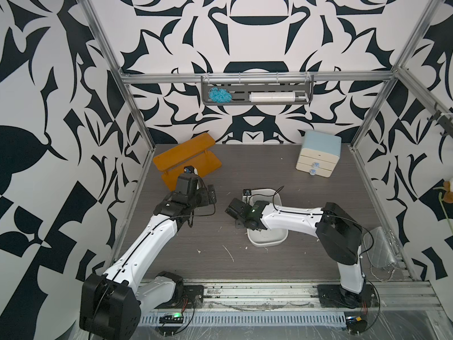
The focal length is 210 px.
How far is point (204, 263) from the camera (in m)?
0.834
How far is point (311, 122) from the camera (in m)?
1.164
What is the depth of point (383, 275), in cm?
79.6
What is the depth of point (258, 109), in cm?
109.6
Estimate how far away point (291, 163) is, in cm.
112.0
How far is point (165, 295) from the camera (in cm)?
60.2
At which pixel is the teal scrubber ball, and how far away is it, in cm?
(216, 94), 92.1 cm
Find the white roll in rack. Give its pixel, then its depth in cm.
(254, 97), 91.7 cm
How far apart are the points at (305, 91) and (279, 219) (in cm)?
62.7
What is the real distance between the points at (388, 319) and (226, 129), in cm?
103.1
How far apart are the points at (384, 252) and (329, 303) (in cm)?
27.1
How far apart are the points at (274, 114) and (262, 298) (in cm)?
82.0
